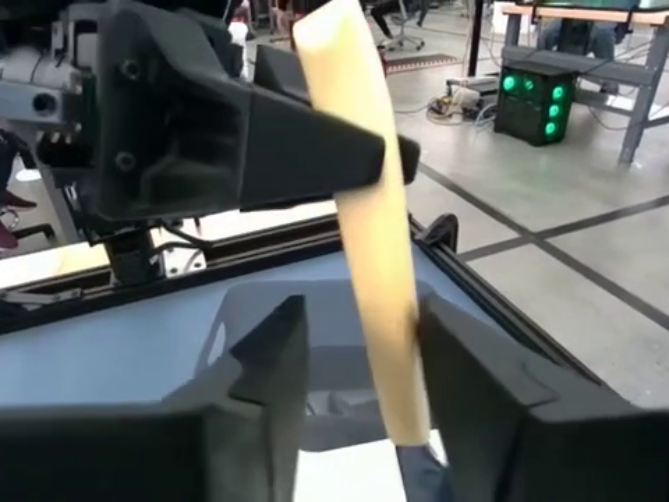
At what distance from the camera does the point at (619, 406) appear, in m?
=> 0.061
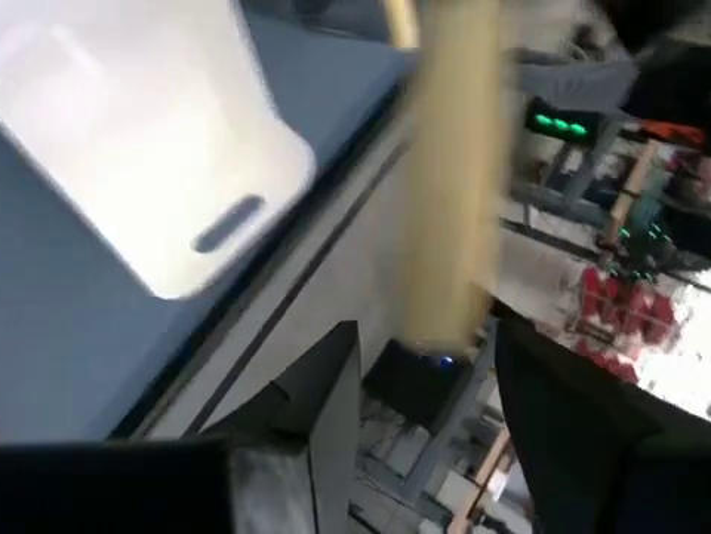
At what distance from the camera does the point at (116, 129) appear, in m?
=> 0.304
